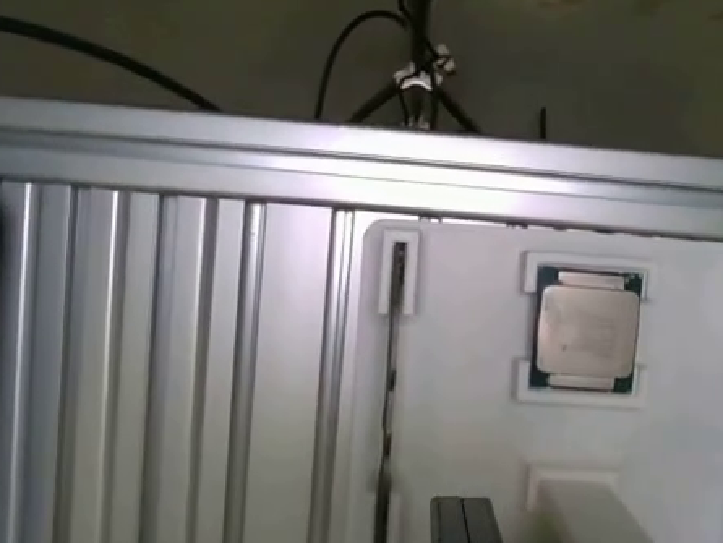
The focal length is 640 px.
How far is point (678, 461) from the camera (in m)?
0.286
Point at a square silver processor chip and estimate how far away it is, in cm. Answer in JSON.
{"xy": [587, 323], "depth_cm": 27.1}
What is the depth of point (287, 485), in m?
0.293
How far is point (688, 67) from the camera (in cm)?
114.8
